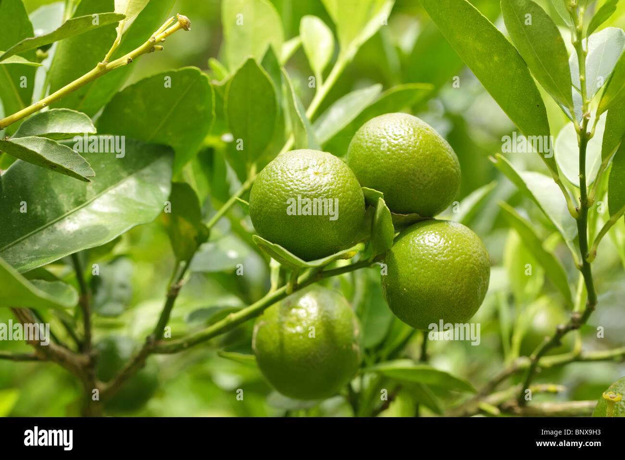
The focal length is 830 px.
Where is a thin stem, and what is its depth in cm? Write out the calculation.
Pixel: (83, 301)
Opposite edges: (77, 254), (89, 351)
Size in pixels = sqrt((89 - 77)^2 + (351 - 254)^2) = 98 px
Actual size: about 4.4 cm
Distance from the camera = focal length * actual size / size in pixels = 830 * 4.4 / 98 = 37.3 cm
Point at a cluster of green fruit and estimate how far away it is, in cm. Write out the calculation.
Pixel: (409, 266)
Opposite edges: (284, 393), (429, 126)
Size in pixels = sqrt((429 - 284)^2 + (393 - 126)^2) = 304 px
Actual size: about 10.9 cm
Distance from the camera = focal length * actual size / size in pixels = 830 * 10.9 / 304 = 29.8 cm
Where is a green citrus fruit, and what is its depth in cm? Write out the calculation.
Pixel: (306, 203)
Opposite edges: (254, 183), (362, 223)
Size in pixels = sqrt((362 - 254)^2 + (223 - 183)^2) = 115 px
Actual size: about 3.9 cm
Distance from the camera = focal length * actual size / size in pixels = 830 * 3.9 / 115 = 28.1 cm
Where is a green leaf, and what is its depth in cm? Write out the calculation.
Pixel: (164, 112)
Opposite edges: (99, 118), (212, 107)
Size in pixels = sqrt((212 - 99)^2 + (118 - 107)^2) = 114 px
Actual size: about 4.6 cm
Distance from the camera = focal length * actual size / size in pixels = 830 * 4.6 / 114 = 33.5 cm
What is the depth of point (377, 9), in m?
0.423
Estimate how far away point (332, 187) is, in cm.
28.2
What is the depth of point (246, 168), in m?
0.368
